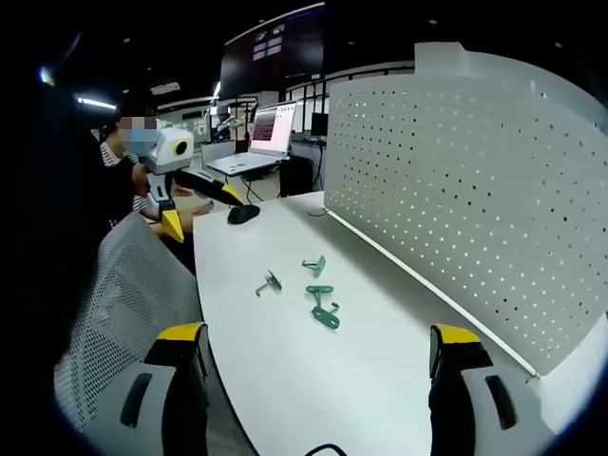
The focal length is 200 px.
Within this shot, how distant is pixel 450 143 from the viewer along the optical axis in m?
0.233

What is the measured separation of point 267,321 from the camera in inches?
10.57

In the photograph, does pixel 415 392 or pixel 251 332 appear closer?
pixel 415 392

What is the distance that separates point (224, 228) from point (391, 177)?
42.2 cm

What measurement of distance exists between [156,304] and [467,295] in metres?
0.472

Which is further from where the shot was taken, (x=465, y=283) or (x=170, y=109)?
(x=170, y=109)

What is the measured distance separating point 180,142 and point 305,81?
523 mm

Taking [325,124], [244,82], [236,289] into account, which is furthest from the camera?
[325,124]

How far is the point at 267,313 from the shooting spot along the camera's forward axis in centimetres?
28.3

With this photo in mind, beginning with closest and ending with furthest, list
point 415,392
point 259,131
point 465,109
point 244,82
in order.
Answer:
point 415,392 < point 465,109 < point 244,82 < point 259,131

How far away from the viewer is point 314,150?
251.1 cm

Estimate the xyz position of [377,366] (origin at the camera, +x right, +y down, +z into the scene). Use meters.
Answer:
(0.080, 0.172, 0.209)

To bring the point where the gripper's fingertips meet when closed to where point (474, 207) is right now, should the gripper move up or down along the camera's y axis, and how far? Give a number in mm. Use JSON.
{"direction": "up", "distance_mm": 93}

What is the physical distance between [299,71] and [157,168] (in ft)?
1.891

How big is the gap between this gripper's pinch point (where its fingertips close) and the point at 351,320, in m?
0.172

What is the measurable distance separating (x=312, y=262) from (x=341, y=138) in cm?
30.9

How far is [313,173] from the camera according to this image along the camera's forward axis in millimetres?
2640

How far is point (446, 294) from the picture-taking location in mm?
297

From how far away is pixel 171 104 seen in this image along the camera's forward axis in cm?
385.9

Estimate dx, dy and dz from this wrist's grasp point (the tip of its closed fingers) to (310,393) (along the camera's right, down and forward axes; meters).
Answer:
(-0.018, 0.130, 0.050)

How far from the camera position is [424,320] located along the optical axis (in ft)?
0.882

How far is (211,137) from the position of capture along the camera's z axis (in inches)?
168.18

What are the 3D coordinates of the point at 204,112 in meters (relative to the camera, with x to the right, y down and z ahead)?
(-3.269, -3.559, 4.479)

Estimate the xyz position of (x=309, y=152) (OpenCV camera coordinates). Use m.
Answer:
(-0.088, -1.112, 2.616)

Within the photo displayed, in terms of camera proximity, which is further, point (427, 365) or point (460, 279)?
point (460, 279)

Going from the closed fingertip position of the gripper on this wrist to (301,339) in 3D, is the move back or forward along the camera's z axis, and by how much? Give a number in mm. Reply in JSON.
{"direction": "forward", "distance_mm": 118}

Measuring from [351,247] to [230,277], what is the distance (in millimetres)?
265
